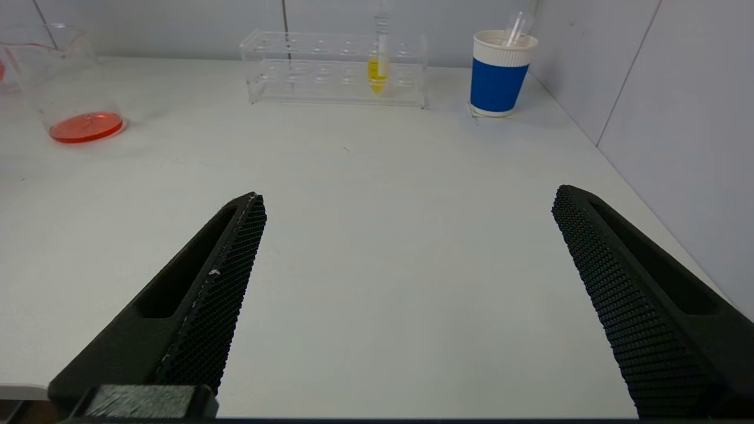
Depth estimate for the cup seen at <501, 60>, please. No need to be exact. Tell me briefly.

0.45 m or so.

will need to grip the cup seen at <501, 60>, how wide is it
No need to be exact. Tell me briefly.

Looks like 0.06 m.

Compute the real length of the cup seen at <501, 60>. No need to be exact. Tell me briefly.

Estimated 0.11 m.

